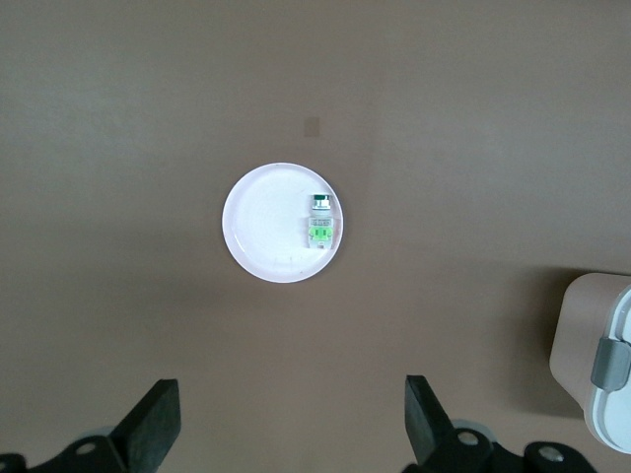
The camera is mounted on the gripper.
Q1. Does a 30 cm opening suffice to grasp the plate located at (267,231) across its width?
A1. Yes

